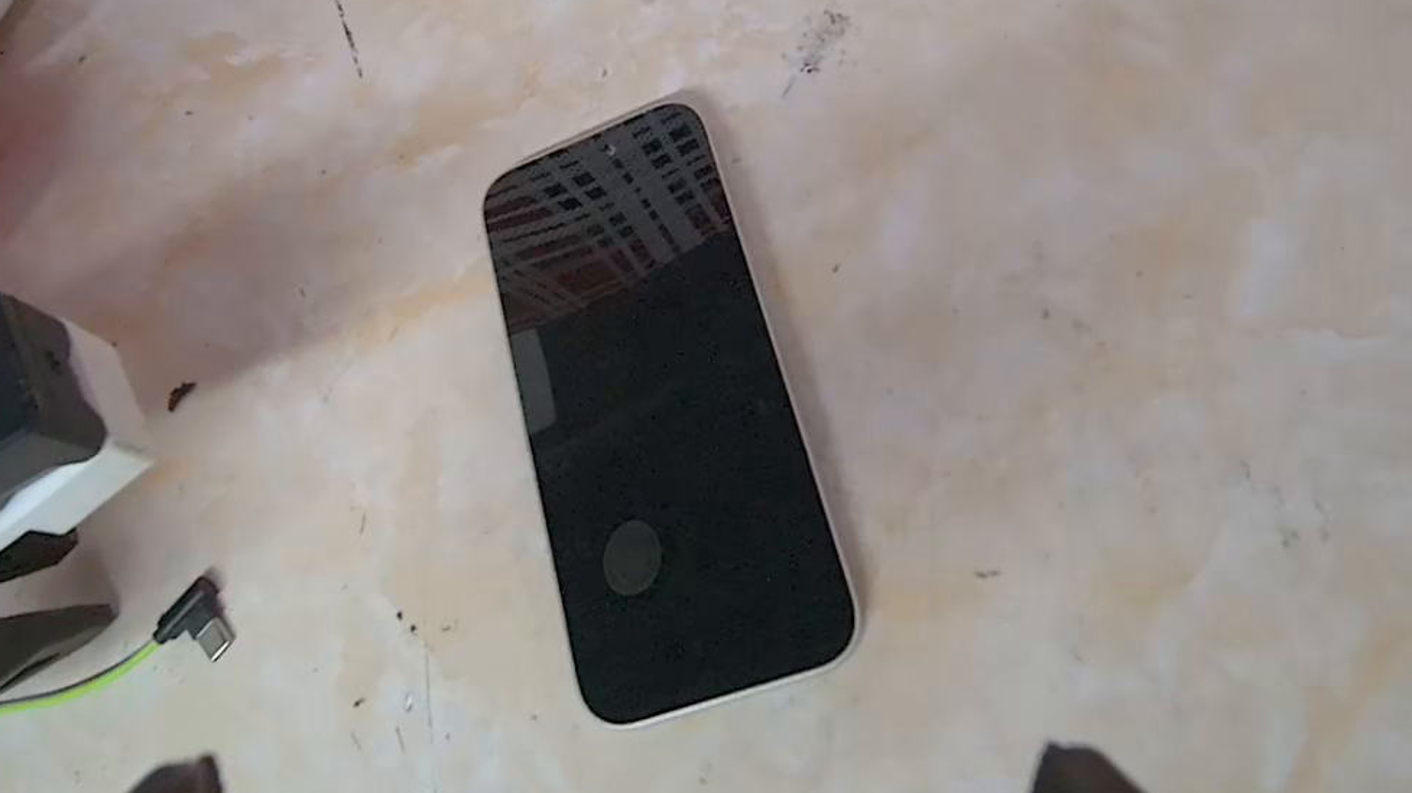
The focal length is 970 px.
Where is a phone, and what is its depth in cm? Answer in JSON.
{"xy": [695, 553], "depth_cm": 24.4}
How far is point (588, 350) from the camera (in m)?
0.271
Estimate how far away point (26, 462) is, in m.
0.184
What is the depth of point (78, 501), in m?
0.204
